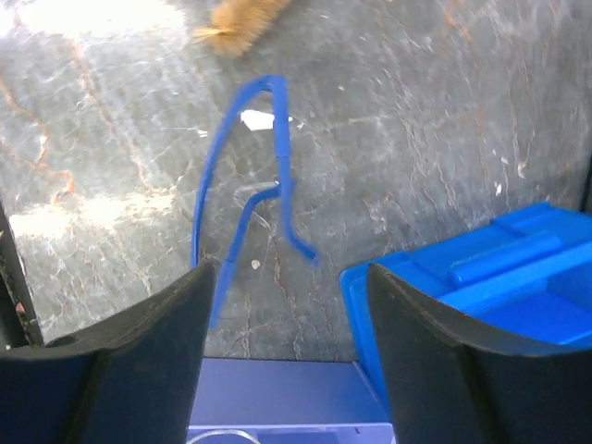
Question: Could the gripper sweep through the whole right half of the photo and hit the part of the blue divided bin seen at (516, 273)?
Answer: Yes

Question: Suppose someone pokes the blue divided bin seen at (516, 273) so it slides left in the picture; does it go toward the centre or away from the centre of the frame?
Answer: Toward the centre

